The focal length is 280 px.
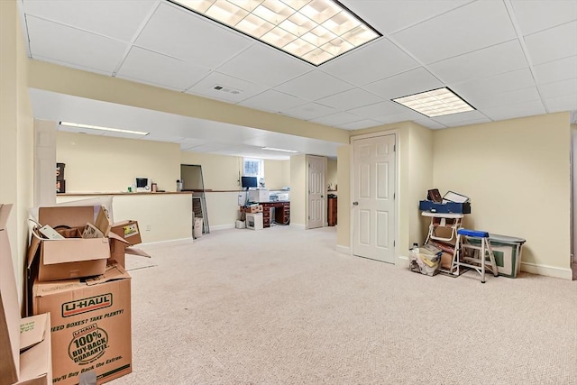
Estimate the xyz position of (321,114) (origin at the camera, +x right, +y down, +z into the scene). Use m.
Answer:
(0.47, -1.12, 4.02)

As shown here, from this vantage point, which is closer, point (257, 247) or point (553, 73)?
point (553, 73)

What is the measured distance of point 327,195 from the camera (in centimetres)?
919

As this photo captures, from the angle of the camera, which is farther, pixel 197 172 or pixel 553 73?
pixel 197 172

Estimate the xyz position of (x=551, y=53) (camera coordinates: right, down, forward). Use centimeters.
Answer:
(208, -110, 222)

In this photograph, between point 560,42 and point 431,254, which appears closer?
point 560,42

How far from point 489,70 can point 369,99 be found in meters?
1.19

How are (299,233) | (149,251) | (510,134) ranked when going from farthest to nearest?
(299,233)
(149,251)
(510,134)

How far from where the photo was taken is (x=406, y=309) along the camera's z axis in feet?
9.71

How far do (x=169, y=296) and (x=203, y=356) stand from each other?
138cm

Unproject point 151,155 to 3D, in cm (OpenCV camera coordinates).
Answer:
(-308, -83, 629)

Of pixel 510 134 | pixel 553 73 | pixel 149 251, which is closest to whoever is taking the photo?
pixel 553 73

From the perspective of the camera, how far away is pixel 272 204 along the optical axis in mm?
8938

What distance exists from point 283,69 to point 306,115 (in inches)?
63.4

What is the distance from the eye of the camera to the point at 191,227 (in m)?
6.53

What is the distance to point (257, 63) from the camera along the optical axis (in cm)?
241

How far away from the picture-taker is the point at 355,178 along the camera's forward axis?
5.23 meters

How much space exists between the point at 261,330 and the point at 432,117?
3815mm

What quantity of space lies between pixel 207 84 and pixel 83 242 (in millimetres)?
1939

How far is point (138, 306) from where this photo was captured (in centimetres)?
303

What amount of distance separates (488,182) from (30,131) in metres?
5.82

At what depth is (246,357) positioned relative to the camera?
7.02ft

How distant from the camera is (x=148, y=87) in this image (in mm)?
2900
